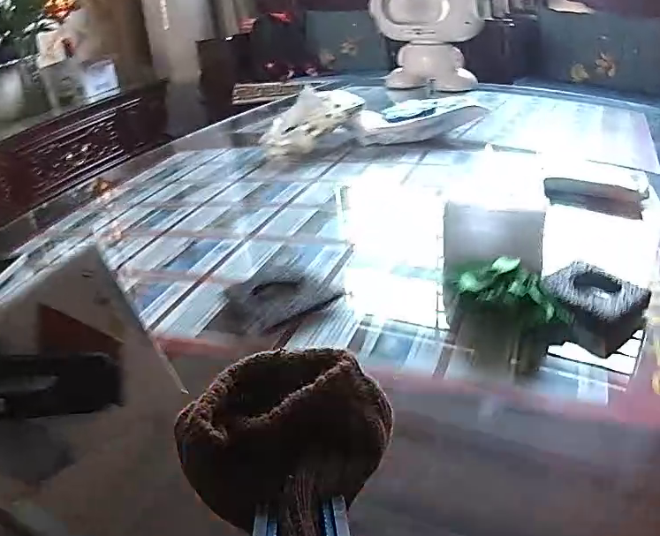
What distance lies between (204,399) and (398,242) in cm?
36.4

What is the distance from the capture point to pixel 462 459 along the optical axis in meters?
0.24

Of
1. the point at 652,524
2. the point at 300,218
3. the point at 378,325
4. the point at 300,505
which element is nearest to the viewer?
the point at 300,505

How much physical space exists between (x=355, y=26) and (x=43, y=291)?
2359 millimetres

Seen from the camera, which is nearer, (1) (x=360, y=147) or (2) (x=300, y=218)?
(2) (x=300, y=218)

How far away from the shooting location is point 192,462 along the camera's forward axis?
11.5 centimetres

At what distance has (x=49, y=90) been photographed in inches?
86.23

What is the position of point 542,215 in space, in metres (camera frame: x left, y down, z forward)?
(-0.156, -0.044, 0.383)

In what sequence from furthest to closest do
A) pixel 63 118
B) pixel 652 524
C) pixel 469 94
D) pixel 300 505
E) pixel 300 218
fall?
pixel 63 118 > pixel 469 94 > pixel 300 218 > pixel 652 524 > pixel 300 505

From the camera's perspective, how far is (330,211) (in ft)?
1.80

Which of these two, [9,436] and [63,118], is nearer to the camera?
[9,436]

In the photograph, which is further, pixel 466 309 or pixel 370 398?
pixel 466 309

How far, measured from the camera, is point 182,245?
1.681ft

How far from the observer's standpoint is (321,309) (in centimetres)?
37.9

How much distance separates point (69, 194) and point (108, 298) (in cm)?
69.7

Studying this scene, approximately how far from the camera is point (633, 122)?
93.1cm

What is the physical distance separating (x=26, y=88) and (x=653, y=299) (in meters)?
2.50

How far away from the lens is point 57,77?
7.099 ft

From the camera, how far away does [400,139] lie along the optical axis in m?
0.75

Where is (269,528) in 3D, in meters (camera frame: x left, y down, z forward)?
(0.012, 0.051, 0.097)

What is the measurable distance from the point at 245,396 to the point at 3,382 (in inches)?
2.62

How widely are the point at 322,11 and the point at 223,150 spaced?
5.893 feet

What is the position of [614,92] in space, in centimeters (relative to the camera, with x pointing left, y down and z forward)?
(-102.2, -68.3, 171.6)
